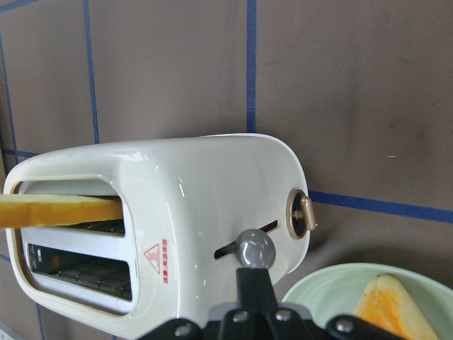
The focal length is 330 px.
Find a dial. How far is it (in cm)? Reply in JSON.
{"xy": [301, 216], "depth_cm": 25.3}
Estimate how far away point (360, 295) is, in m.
0.28
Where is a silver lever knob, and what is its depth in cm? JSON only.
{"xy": [254, 248], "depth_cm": 17.5}
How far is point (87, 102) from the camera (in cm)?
45.2
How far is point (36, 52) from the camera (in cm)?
49.7
